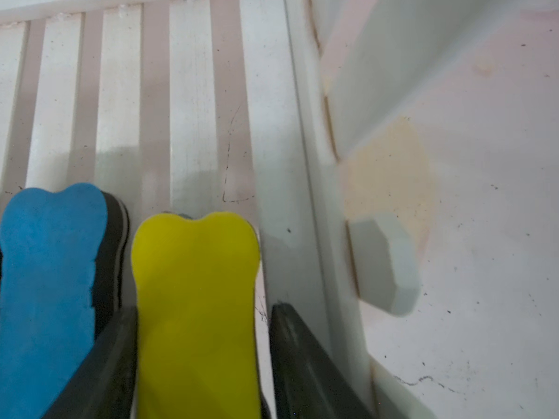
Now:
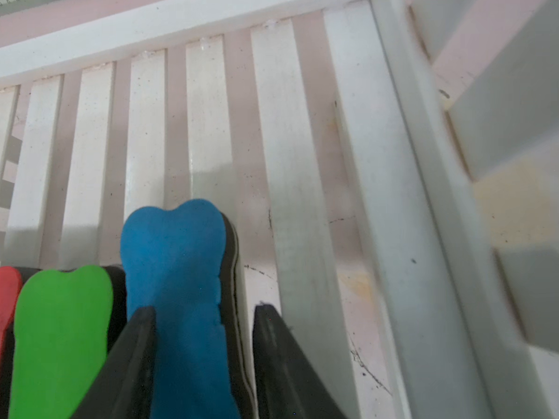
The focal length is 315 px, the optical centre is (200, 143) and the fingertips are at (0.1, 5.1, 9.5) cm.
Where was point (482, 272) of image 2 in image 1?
[333, 241]
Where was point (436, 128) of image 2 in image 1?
[315, 111]
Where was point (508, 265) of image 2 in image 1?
[352, 234]
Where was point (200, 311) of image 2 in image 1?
[72, 294]
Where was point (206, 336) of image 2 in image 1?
[76, 319]
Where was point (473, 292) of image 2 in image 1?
[328, 256]
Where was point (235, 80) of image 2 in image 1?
[150, 52]
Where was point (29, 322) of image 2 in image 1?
out of view
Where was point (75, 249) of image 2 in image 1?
out of view
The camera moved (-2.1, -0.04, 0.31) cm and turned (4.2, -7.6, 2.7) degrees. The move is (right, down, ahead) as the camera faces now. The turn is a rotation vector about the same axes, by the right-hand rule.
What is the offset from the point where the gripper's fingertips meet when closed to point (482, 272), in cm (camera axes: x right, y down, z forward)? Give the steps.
Same point in image 1: (333, 241)
Lens distortion: small
Without the rotation = (333, 241) rotated by (-4.2, 7.6, -2.7) degrees = (396, 267)
Parallax in x = 396 - 482 = -86 px
Pixels from centre = 396 - 200 = 196 px
Depth = (focal length × move right - pixels from centre × move ahead) / parallax = (315 × (-2.1) - 196 × 0.31) / (-86) = (-661.5 - 60.76) / (-86) = -722.26 / (-86) = 8.4 cm
Right of the camera ≈ 7.5 cm
Down from the camera ≈ 3.2 cm
Offset = (right, down, depth) - fingertips = (7.5, 3.2, 8.4) - (0.1, 5.1, 9.5) = (7.4, -1.9, -1.1) cm
If I closed now, would that point be between the fingertips? no
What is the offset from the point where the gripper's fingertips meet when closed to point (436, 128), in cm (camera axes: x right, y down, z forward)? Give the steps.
Same point in image 1: (315, 111)
Lens distortion: small
Without the rotation = (315, 111) rotated by (-4.2, 7.6, -2.7) degrees = (363, 126)
Parallax in x = 363 - 436 = -73 px
Pixels from centre = 363 - 200 = 163 px
Depth = (focal length × move right - pixels from centre × move ahead) / parallax = (315 × (-2.1) - 163 × 0.31) / (-73) = (-661.5 - 50.53) / (-73) = -712.03 / (-73) = 9.8 cm
Right of the camera = (x - centre x) × depth / focal length = (436 - 200) × 9.8 / 315 = 7.3 cm
Down from the camera = (y - centre y) × depth / focal length = (128 - 143) × 9.8 / 315 = -0.5 cm
Offset = (right, down, depth) - fingertips = (7.3, -0.5, 9.8) - (0.1, 5.1, 9.5) = (7.2, -5.6, 0.3) cm
If I closed now, would that point be between the fingertips? no
